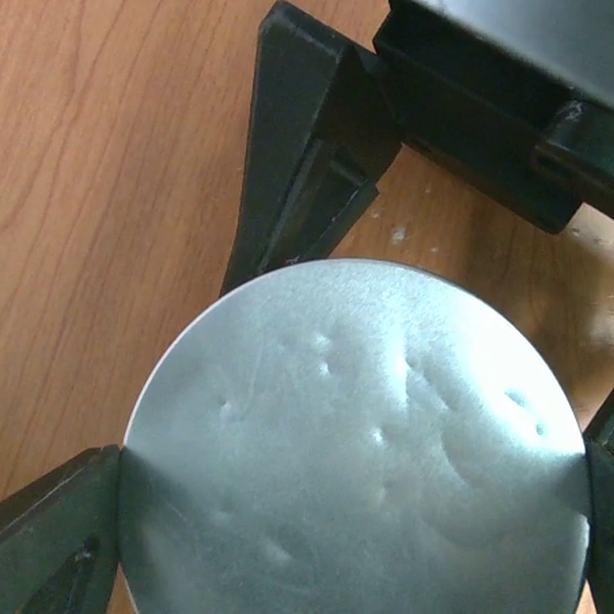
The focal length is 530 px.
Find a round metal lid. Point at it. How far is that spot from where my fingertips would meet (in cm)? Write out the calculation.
Where the fingertips would meet: pixel (350, 482), depth: about 9.5 cm
Round metal lid: pixel (353, 443), depth: about 9.2 cm
Forward = object depth - fingertip depth = 9.2 - 9.5 = -0.3 cm
Right of the fingertips: about 0.1 cm
Down from the fingertips: about -0.8 cm
Straight-line distance = sqrt(forward^2 + right^2 + down^2) = sqrt((-0.3)^2 + 0.1^2 + (-0.8)^2) = 0.9 cm
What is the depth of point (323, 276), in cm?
9.9
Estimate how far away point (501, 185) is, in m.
0.14
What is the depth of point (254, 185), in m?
0.11
